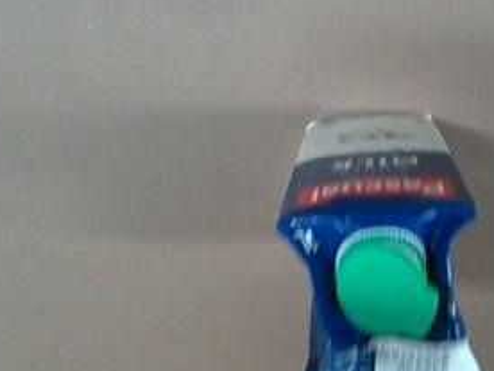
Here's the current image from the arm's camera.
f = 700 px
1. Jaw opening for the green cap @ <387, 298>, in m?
0.029
